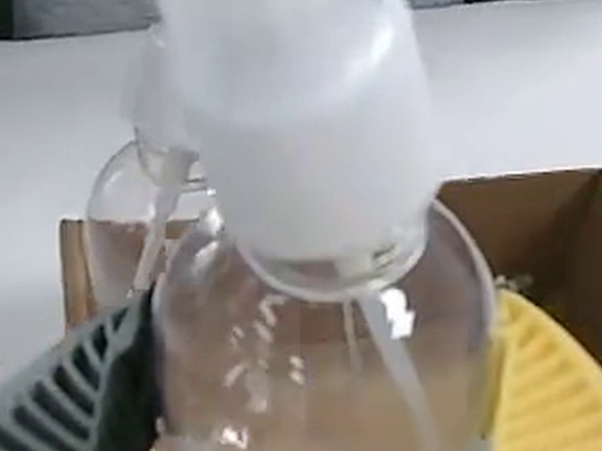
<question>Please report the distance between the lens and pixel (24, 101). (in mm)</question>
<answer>about 372 millimetres</answer>
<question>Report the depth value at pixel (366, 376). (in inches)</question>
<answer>about 4.3 inches</answer>
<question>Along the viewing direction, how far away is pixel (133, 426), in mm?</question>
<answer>about 113 millimetres</answer>
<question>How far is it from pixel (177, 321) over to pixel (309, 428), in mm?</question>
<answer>about 20 millimetres</answer>
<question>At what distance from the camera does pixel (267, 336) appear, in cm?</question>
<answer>about 10.8 centimetres</answer>
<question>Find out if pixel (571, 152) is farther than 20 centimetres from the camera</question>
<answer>yes</answer>
